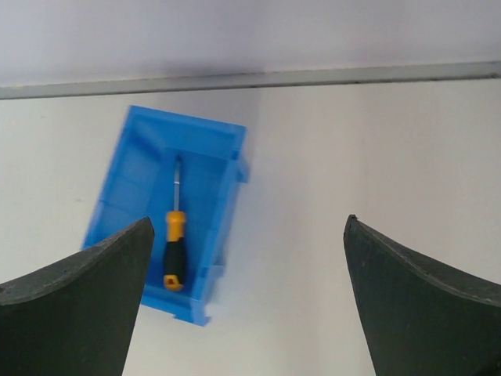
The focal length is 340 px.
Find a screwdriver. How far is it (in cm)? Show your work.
Location: (175, 260)
Edge pixels: (174, 162), (174, 291)
Span in pixels = 291 - 162 = 129 px
Real span: about 18.7 cm
Distance = focal length * real span / span in pixels = 340 * 18.7 / 129 = 49.3 cm
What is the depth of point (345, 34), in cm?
44.7
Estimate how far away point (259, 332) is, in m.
0.448
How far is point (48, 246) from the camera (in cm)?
50.8
